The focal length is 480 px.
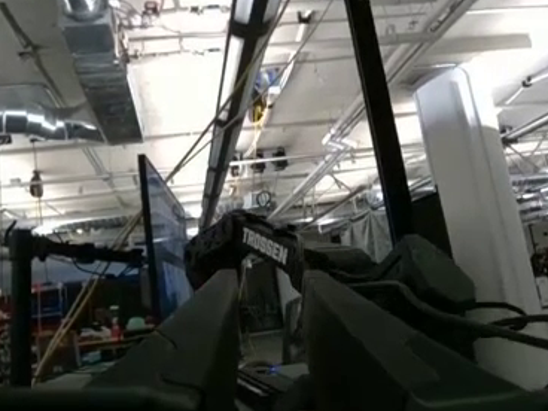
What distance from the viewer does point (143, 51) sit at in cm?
301.9

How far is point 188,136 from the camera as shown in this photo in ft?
13.829

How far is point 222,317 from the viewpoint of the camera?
0.079 metres

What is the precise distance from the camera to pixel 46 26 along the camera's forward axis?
8.966 ft

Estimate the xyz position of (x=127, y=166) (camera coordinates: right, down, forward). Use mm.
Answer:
(-1479, -396, 4727)

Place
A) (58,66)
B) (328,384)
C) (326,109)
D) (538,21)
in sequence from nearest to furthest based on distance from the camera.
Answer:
(328,384) → (58,66) → (538,21) → (326,109)

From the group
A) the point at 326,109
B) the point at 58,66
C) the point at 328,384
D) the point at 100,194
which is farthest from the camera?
the point at 100,194

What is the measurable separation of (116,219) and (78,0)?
11.199 feet

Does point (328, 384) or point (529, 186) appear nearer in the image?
point (328, 384)

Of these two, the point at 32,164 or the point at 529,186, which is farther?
the point at 529,186

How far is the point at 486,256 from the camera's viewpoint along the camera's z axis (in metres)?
3.492

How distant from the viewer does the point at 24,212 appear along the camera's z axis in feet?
16.222

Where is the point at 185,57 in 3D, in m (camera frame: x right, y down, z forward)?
(-0.597, -0.989, 3.175)

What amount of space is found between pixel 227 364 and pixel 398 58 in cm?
356.6

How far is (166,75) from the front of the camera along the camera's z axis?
10.878 ft

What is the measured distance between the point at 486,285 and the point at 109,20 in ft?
9.737

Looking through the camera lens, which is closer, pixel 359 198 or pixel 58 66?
pixel 58 66

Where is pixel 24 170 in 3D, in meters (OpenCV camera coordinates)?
(-2.395, -0.336, 4.402)

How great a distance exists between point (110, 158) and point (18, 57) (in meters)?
1.648

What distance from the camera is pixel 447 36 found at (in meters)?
3.577

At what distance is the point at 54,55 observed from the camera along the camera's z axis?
298.2 centimetres

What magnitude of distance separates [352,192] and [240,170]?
3.978 feet

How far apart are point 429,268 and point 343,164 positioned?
4798 mm
